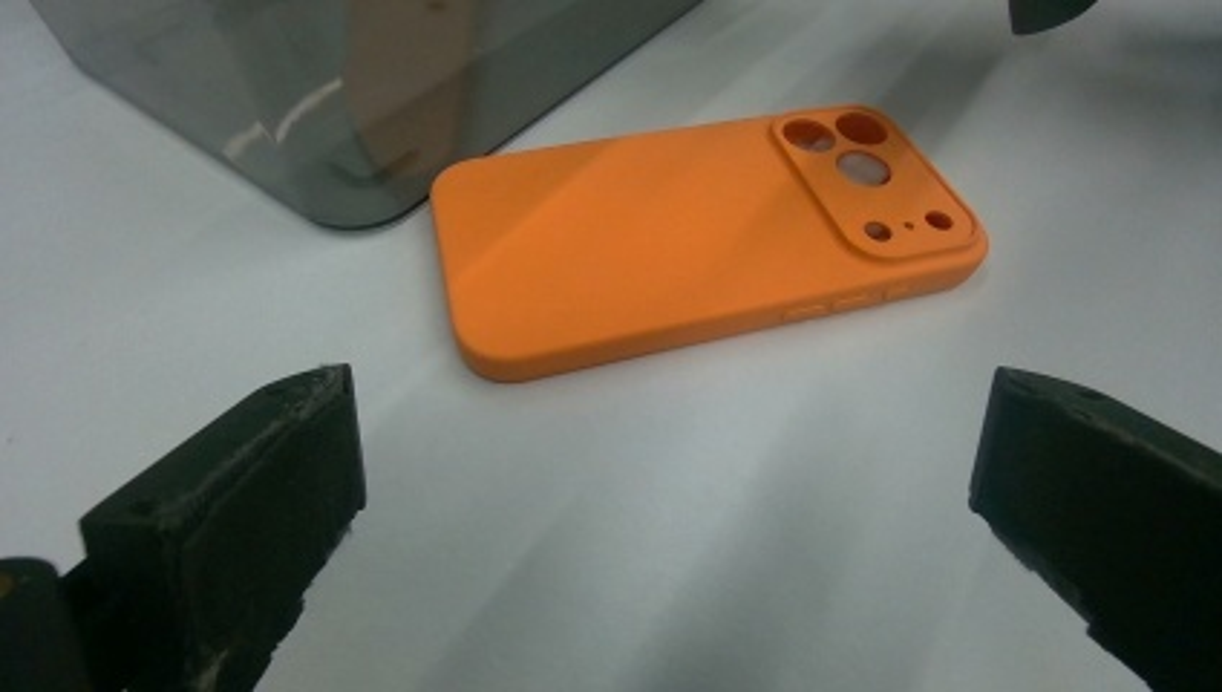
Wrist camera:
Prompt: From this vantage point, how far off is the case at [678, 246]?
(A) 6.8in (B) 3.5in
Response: A

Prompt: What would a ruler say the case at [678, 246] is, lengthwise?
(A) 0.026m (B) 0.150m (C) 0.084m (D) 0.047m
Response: B

